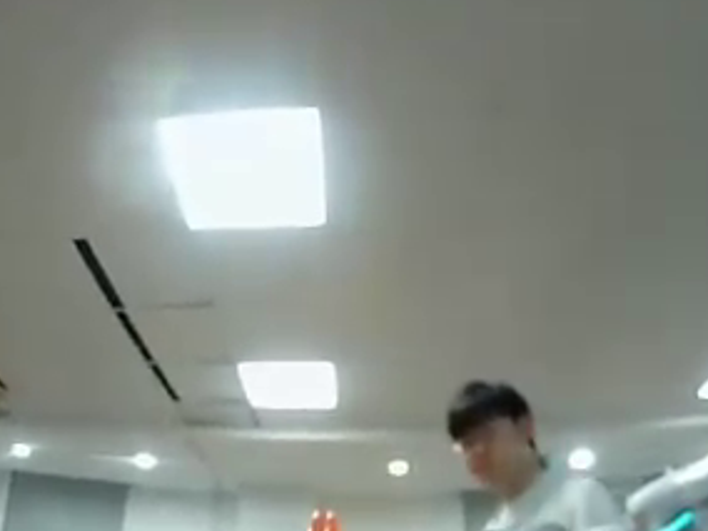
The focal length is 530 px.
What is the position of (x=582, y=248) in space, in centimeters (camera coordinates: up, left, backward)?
(11.1, -112.0, -243.7)

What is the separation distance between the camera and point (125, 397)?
3.597 meters

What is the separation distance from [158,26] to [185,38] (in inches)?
4.04

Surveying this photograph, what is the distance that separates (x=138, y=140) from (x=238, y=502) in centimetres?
440.0

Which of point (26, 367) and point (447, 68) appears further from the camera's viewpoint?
point (26, 367)

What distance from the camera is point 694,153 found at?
1925 millimetres

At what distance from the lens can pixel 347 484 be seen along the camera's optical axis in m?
5.063

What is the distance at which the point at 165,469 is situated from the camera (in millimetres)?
4689

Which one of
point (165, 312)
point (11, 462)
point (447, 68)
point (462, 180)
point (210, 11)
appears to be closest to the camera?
point (210, 11)

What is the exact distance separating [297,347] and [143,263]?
3.576 ft

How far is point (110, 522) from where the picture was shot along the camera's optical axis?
4904 mm

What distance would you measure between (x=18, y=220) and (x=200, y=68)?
48.43 inches

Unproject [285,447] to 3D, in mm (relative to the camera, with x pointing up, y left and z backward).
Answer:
(-1506, 564, -4180)

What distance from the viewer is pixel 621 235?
7.740 feet

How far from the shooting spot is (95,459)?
4.613m

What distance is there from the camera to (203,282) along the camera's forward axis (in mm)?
2599

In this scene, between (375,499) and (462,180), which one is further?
(375,499)

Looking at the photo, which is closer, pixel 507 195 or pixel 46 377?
pixel 507 195

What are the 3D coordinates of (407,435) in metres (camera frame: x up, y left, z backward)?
(-1.346, -0.441, -4.064)

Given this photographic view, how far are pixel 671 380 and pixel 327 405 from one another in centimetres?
278.0

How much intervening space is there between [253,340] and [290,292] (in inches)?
20.84

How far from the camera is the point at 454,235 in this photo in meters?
2.374

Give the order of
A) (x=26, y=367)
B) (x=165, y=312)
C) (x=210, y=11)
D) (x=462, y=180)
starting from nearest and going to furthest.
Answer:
(x=210, y=11)
(x=462, y=180)
(x=165, y=312)
(x=26, y=367)
